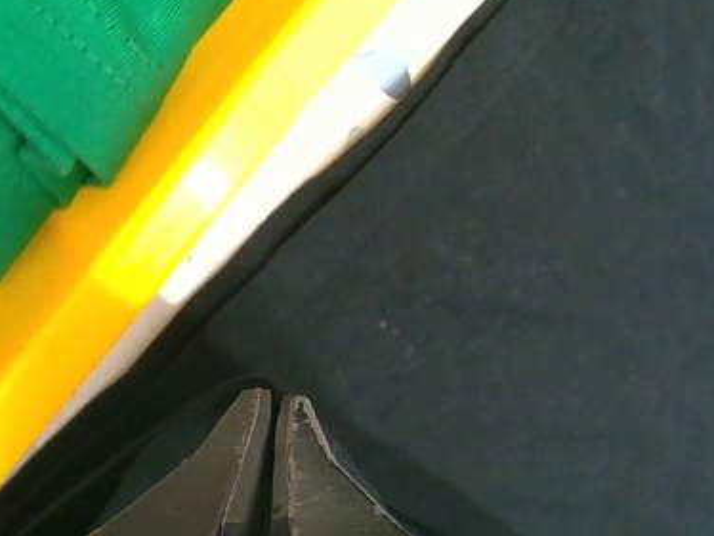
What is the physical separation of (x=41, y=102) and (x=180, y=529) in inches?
3.03

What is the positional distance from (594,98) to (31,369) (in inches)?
7.35

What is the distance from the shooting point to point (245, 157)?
12.3 centimetres

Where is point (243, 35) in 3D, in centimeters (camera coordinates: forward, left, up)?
(13.3, 2.0, 4.1)

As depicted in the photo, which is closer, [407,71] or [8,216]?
[8,216]

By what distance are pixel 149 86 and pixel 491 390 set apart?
0.160m

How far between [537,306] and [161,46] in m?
0.158

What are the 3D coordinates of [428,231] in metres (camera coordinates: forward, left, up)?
(0.219, -0.021, 0.010)

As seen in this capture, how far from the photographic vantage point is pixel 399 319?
22.3 cm

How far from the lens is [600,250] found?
0.831 ft

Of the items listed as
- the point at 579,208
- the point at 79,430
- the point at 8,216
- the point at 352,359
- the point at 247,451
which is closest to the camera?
the point at 247,451

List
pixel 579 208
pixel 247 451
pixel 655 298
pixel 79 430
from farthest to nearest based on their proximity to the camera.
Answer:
pixel 655 298 → pixel 579 208 → pixel 79 430 → pixel 247 451

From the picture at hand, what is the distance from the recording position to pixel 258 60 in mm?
122

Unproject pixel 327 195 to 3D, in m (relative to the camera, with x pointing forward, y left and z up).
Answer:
(0.202, 0.008, 0.020)

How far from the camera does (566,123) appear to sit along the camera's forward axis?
233mm

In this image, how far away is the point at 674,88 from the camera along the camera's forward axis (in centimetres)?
25.0

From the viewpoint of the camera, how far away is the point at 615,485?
0.288m

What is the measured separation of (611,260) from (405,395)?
0.285 ft

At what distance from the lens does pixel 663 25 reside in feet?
0.791

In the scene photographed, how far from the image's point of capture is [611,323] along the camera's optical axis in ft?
0.868

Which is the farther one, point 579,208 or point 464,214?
point 579,208

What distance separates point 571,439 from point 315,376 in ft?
0.362

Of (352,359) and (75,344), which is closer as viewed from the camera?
(75,344)
